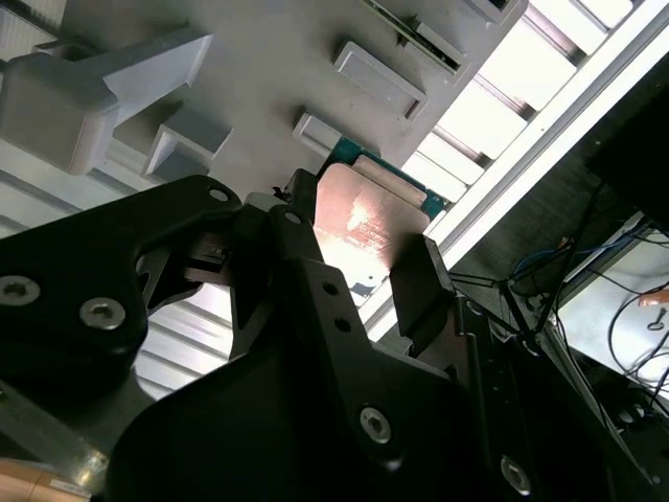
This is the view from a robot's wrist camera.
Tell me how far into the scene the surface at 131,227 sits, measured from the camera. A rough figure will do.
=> 8 cm, roughly.
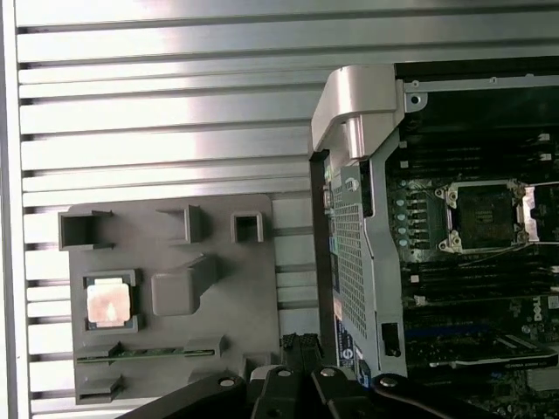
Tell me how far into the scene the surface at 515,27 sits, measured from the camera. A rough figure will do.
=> 39 cm, roughly.
